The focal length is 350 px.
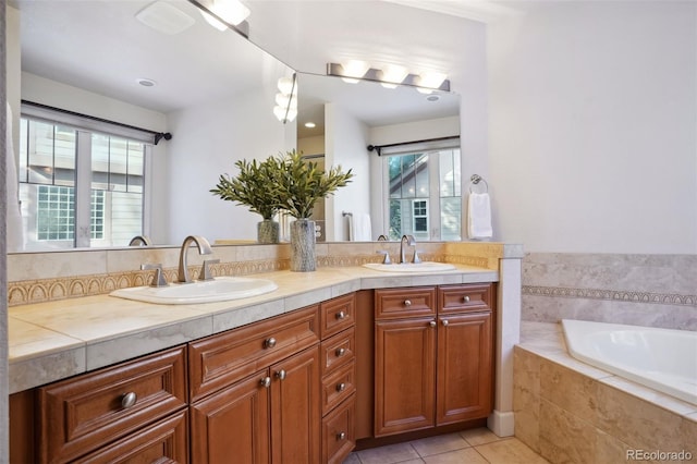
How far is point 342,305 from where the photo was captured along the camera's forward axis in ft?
5.10

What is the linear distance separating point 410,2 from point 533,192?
62.9 inches

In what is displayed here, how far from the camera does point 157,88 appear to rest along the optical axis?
1.49 metres

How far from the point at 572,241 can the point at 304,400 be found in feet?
6.61

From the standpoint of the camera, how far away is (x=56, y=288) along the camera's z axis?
1.10 metres

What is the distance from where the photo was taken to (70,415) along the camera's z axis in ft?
2.15

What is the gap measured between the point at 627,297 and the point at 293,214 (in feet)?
6.97

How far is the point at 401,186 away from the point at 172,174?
1461 mm

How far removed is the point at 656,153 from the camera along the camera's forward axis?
7.03 ft

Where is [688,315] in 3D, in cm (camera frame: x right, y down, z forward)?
(202, 49, 207)

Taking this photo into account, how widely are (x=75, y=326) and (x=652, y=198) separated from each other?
2.86 metres

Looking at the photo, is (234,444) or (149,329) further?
(234,444)

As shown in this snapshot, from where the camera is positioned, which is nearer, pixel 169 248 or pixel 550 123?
pixel 169 248

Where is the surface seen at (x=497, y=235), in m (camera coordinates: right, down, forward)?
(1.06, 0.03, 2.49)

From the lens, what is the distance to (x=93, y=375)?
69 cm

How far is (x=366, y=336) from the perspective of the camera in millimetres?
1726

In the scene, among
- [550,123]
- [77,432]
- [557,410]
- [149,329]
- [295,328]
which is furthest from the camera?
[550,123]

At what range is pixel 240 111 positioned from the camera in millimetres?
1880

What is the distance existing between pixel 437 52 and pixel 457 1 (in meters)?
0.35

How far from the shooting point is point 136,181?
1434 mm

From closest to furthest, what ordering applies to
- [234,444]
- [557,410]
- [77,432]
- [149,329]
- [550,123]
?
[77,432] < [149,329] < [234,444] < [557,410] < [550,123]

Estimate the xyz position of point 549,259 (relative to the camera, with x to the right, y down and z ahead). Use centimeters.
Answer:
(135, 19, 235)

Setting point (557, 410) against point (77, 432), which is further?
point (557, 410)
